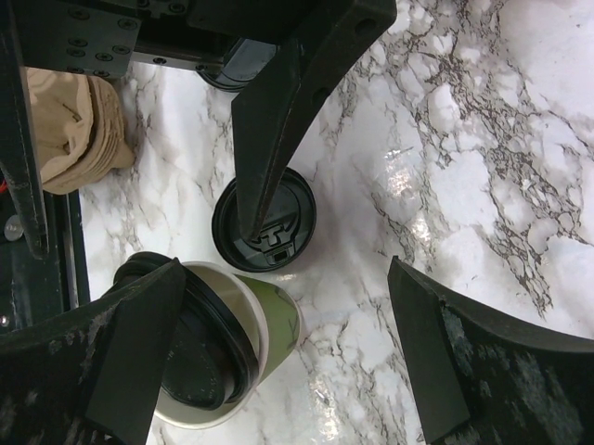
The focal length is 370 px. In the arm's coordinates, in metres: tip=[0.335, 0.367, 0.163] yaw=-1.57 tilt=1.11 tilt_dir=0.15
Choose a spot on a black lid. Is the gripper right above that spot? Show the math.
Black lid: pixel (290, 222)
Going straight down, the gripper lands at: (344, 287)
Offset right in the image: about -0.041 m
Offset up in the image: about 0.053 m
Image right, in the arm's axes = (cos(yaw), sin(yaw)) = (cos(-1.57), sin(-1.57)) = (0.001, -1.000)
Image up, in the arm's axes = (-sin(yaw), cos(yaw)) = (1.000, 0.001)
Move = offset right * image right + offset up * image up = -0.041 * (0.001, -1.000) + 0.053 * (1.000, 0.001) = (0.053, 0.041) m
Goal = tip + move = (0.335, 0.367) + (0.053, 0.041) = (0.388, 0.408) m
Distance to move = sqrt(0.053^2 + 0.041^2) = 0.067 m
Lined up (within 0.02 m)? 0.067 >= 0.02, so no
